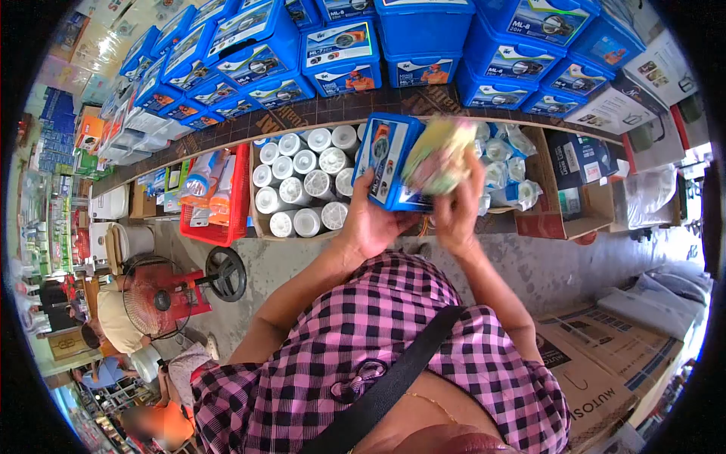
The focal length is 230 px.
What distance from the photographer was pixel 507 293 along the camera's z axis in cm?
32.8

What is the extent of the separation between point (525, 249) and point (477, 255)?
132.8cm

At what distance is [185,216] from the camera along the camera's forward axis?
66.0 cm

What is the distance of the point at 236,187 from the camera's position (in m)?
0.601

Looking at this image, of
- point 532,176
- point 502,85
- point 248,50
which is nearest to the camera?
point 248,50

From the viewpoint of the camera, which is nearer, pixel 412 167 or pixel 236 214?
pixel 412 167

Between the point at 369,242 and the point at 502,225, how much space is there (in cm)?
124.3

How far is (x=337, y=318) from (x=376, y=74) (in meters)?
0.351

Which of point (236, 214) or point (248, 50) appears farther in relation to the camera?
point (236, 214)

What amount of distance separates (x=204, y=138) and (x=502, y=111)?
2.089 feet

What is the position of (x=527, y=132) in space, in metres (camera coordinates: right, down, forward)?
(0.477, -0.261, 0.526)

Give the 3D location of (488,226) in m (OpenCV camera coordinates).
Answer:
(0.735, 0.032, 1.256)

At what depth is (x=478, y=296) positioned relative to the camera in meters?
0.345

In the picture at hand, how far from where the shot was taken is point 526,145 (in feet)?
1.579

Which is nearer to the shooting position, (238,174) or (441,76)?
(441,76)

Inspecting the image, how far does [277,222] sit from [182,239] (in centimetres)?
190.9

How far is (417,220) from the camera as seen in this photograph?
36.5 centimetres

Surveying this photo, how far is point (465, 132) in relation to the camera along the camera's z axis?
0.234 meters

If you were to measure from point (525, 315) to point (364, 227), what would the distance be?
1.055ft

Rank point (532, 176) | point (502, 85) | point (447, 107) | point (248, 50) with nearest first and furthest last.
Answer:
1. point (248, 50)
2. point (502, 85)
3. point (447, 107)
4. point (532, 176)

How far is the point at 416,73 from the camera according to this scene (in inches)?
12.40

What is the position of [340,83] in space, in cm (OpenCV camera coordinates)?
(-4.2, -22.8, 33.7)

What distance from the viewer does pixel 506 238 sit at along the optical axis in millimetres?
1275
